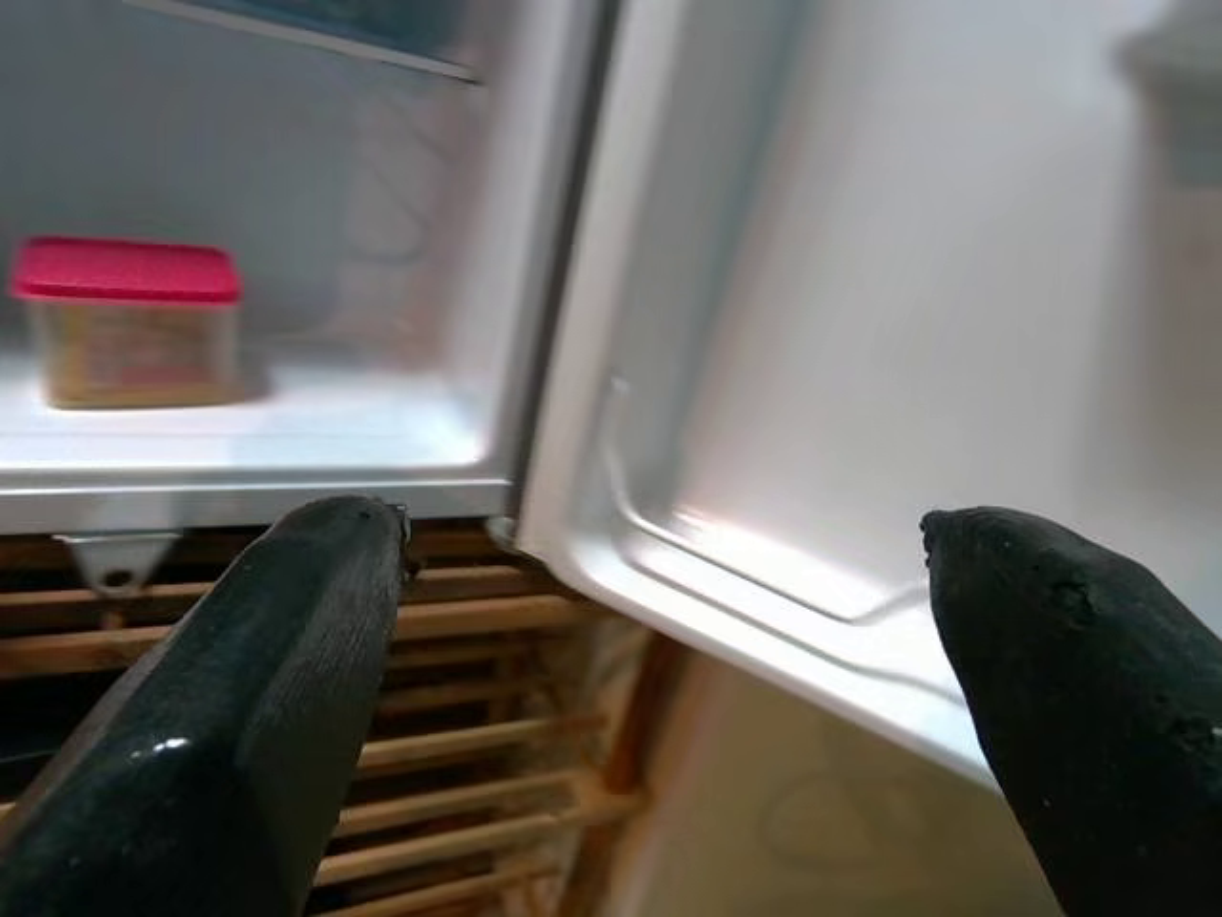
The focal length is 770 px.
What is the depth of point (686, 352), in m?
0.299
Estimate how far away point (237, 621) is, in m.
0.064
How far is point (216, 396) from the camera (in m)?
0.404
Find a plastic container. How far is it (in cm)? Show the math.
Pixel: (123, 323)
Endpoints: (127, 241), (127, 407)
Apparent size = 407 - 241 = 166 px
True size ≈ 8.2 cm
Depth = focal length · true size / apparent size = 770 · 8.2 / 166 = 38.0 cm
